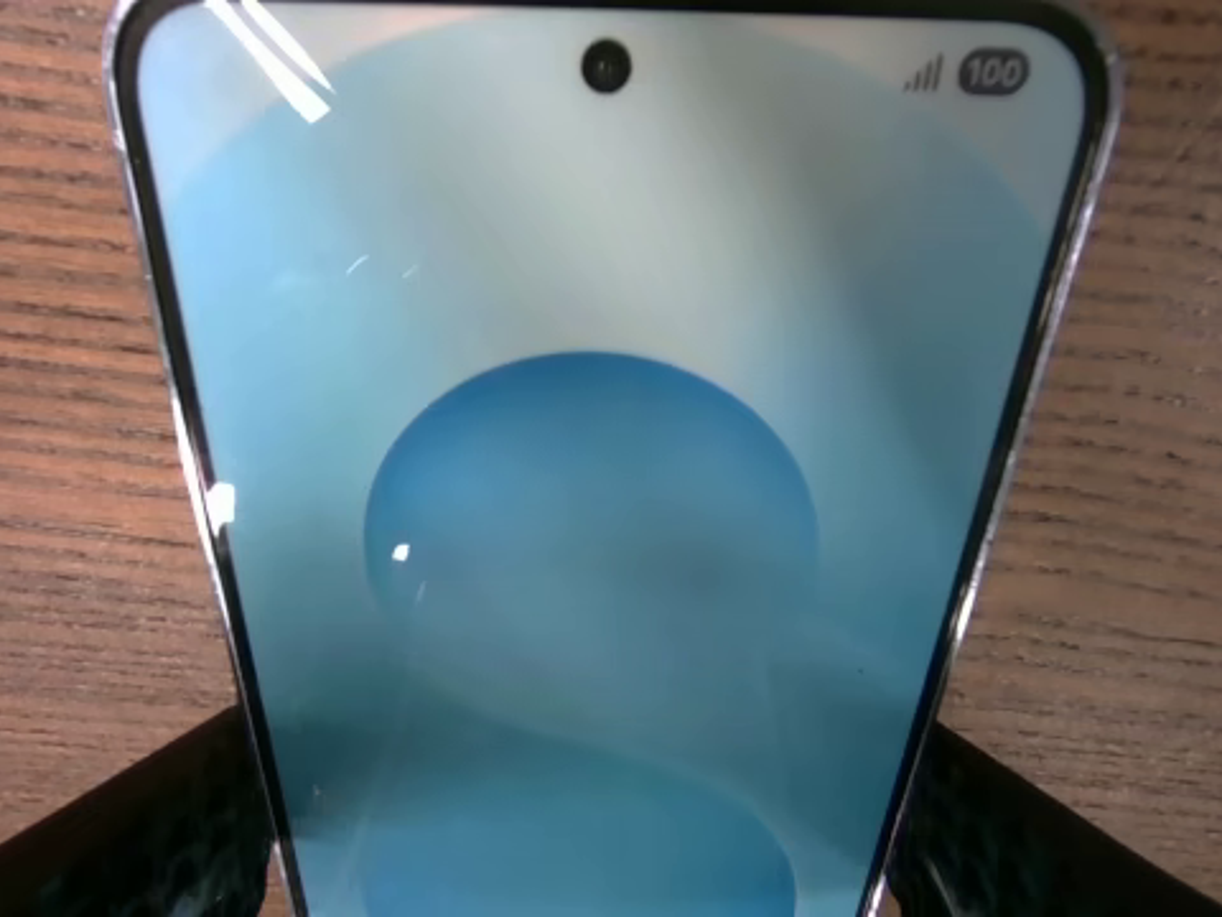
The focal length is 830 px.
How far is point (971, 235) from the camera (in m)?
0.061
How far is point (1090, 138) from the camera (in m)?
0.059
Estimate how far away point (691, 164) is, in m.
0.059
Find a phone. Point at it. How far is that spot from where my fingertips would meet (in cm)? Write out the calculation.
Where the fingertips would meet: pixel (584, 754), depth ~ 9.5 cm
Phone: pixel (609, 266), depth ~ 6.2 cm
Forward = object depth - fingertip depth = 6.2 - 9.5 = -3.3 cm
Right of the fingertips ~ 0.2 cm
Down from the fingertips ~ -4.8 cm
Total distance = sqrt(forward**2 + right**2 + down**2) = sqrt((-3.3)**2 + 0.2**2 + (-4.8)**2) = 5.8 cm
